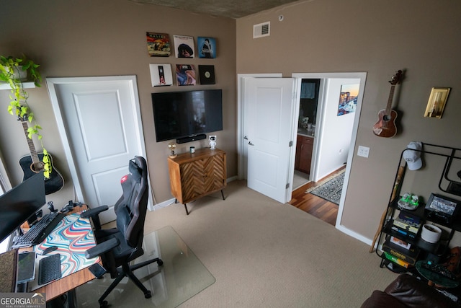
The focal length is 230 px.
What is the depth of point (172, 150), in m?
3.332
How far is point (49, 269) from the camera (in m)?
1.478
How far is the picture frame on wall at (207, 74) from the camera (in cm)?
343.0
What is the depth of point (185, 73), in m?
3.223
